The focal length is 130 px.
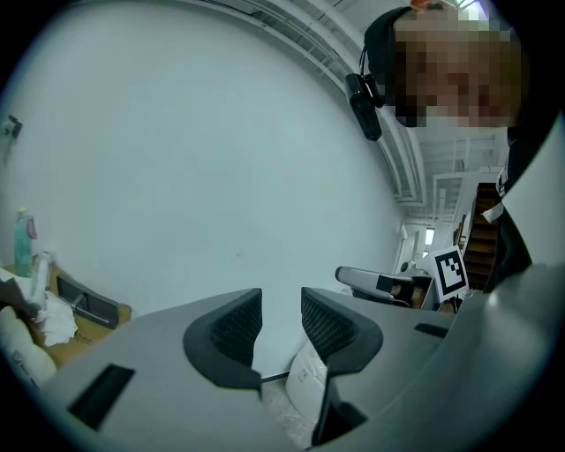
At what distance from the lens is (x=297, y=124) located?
2.346 ft

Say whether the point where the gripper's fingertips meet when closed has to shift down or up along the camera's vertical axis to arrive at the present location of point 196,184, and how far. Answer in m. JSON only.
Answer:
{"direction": "up", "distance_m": 0.213}

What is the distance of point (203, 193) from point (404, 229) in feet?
11.076

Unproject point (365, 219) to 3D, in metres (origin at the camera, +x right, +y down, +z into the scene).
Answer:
(0.833, -0.048, 1.202)

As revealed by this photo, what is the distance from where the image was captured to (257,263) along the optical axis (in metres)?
0.637

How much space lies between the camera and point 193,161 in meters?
0.462

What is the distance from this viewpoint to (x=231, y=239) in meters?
0.567

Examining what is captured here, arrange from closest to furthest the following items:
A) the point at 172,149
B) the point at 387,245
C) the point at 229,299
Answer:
1. the point at 229,299
2. the point at 172,149
3. the point at 387,245

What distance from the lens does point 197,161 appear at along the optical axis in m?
0.470

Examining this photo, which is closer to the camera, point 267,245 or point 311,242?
point 267,245

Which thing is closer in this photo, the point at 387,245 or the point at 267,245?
the point at 267,245

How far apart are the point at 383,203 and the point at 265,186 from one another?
1.625m

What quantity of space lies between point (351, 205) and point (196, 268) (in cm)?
115.2

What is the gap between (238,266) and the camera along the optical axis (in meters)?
0.588

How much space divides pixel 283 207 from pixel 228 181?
306 millimetres

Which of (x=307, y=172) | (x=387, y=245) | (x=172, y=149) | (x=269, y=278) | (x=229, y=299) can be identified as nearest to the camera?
(x=229, y=299)

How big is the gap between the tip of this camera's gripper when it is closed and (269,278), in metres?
0.619

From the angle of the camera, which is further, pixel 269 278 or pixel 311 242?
pixel 311 242

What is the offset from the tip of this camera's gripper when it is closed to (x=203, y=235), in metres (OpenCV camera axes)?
(-0.332, -0.008, 0.395)

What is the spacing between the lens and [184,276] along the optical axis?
0.467 meters

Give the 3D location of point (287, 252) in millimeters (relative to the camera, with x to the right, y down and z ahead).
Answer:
(29, 154, 727)

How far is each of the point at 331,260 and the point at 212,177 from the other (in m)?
0.919

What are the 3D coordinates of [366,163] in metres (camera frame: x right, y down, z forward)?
(0.891, -0.637, 1.200)

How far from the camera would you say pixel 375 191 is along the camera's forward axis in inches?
52.01

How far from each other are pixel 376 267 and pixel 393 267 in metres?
1.031

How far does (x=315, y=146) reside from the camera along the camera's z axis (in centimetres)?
80.2

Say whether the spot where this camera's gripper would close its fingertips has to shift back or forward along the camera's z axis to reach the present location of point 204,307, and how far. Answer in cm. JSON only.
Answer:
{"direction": "back", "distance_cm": 4.1}
